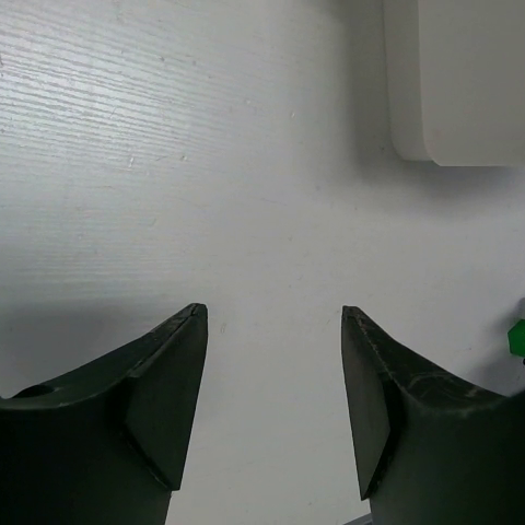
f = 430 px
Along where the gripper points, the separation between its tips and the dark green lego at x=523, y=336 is 7 in.
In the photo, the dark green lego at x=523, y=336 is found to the right of the gripper.
